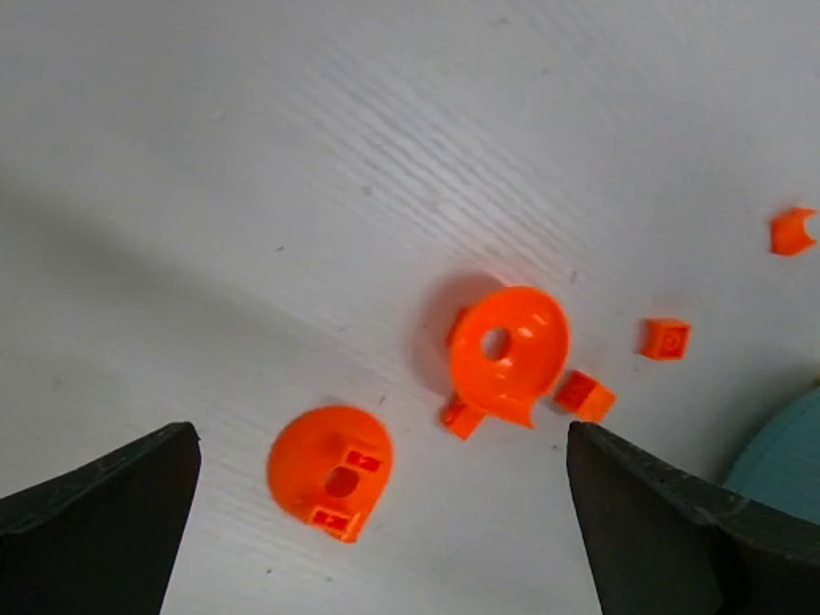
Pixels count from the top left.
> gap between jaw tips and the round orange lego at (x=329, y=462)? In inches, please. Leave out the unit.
2.7
